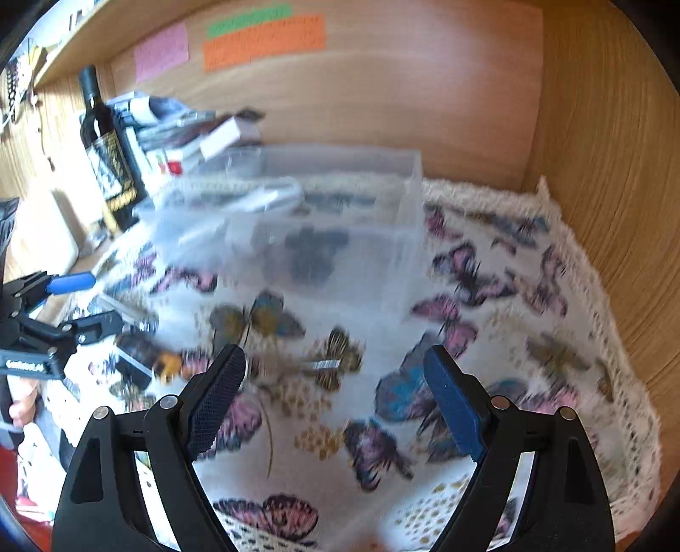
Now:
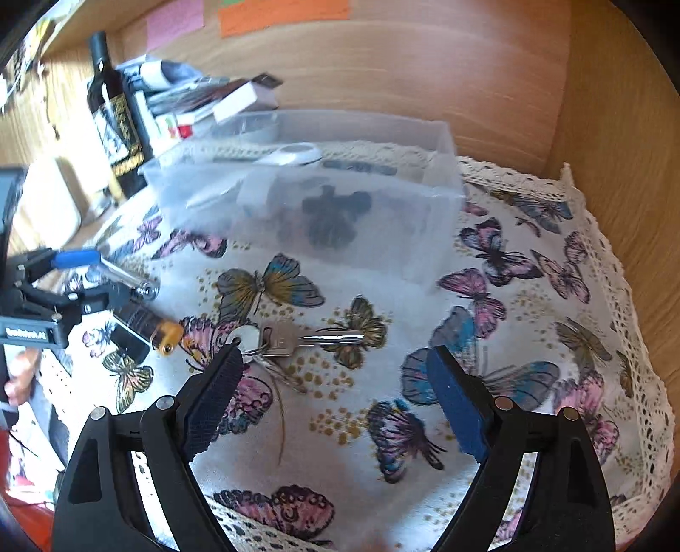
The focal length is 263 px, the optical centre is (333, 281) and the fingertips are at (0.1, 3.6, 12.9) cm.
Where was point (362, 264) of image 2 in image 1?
[339, 298]
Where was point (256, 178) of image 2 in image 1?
[241, 217]
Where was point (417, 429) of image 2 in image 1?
[390, 444]
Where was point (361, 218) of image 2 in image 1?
[340, 251]
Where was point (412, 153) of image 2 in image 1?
[390, 181]
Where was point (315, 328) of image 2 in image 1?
[297, 357]
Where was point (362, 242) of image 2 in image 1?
[340, 277]
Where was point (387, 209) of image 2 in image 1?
[363, 243]
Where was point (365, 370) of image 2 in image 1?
[342, 393]
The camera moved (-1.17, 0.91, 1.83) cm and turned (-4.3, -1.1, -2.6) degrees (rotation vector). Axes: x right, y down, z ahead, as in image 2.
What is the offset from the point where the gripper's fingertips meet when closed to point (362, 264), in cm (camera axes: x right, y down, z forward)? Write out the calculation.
In image 1: (339, 298)
Lens distortion: small
With the camera's turn undone = (339, 298) rotated by (4.3, 1.1, 2.6) degrees = (344, 279)
Shift in x = 344 − 362 = -18 px
Pixels from centre = 344 − 333 = 11 px
Depth = (focal length × move right − pixels from centre × move ahead) / shift = (263 × (-1.17) − 11 × 1.83) / (-18) = (-307.71 − 20.13) / (-18) = -327.84 / (-18) = 18.2 cm
Right of the camera = (x − centre x) × depth / focal length = (362 − 333) × 18.2 / 263 = 2.0 cm
Down from the camera = (y − centre y) × depth / focal length = (264 − 281) × 18.2 / 263 = -1.2 cm
Offset = (right, down, depth) − fingertips = (2.0, -1.2, 18.2) − (0.1, 3.6, 12.9) = (1.9, -4.8, 5.3) cm
Would closing now pinch that exact spot? no
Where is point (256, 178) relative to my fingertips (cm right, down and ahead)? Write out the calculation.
In image 1: (241, 217)
Lens distortion: too large to triangulate
Estimated depth ≈ 14.9 cm
Right of the camera ≈ -4.8 cm
Down from the camera ≈ -6.4 cm
Offset = (right, down, depth) − fingertips = (-4.8, -6.4, 14.9) − (0.1, 3.6, 12.9) = (-4.9, -10.0, 2.0) cm
Would closing now pinch that exact spot? no
